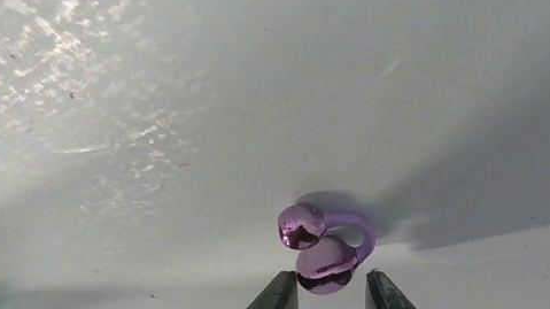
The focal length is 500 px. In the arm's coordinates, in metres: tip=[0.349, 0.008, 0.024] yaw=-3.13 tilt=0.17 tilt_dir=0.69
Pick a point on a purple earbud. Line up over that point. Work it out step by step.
Purple earbud: pixel (330, 260)
Where the gripper would land: (330, 275)
Offset right in the picture: about 0.000 m
Offset up in the picture: about 0.012 m
Picture right, in the arm's axes = (cos(yaw), sin(yaw)) = (cos(-3.13), sin(-3.13)) = (-1.000, -0.012)
Picture up, in the arm's axes = (-sin(yaw), cos(yaw)) = (0.012, -1.000)
Move = offset right * picture right + offset up * picture up = 0.000 * (-1.000, -0.012) + 0.012 * (0.012, -1.000) = (0.000, -0.012) m
Goal = tip + move = (0.349, 0.008) + (0.000, -0.012) = (0.349, -0.004) m
Length of the move = sqrt(0.000^2 + (-0.012)^2) = 0.012 m
Lined up before moving (within 0.02 m)? 0.012 < 0.02, so yes
